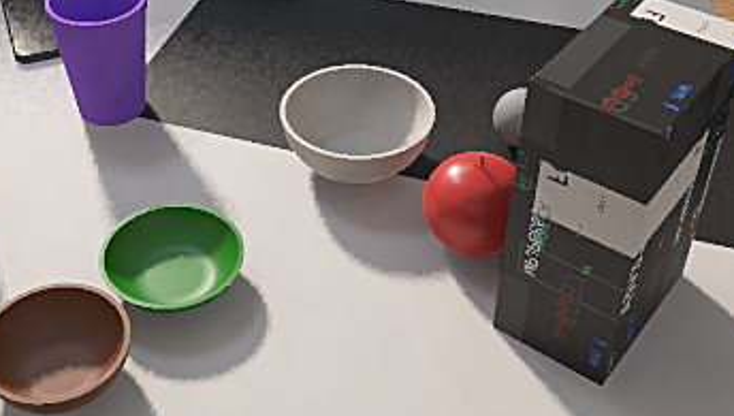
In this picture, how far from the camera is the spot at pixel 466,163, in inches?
24.6 inches
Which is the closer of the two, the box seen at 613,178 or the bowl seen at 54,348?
the box
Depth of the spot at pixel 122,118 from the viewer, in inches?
28.7 inches
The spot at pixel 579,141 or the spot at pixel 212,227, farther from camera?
the spot at pixel 212,227
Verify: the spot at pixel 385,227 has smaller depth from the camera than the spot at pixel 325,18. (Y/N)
Y
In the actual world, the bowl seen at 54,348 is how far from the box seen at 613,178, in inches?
12.2 inches
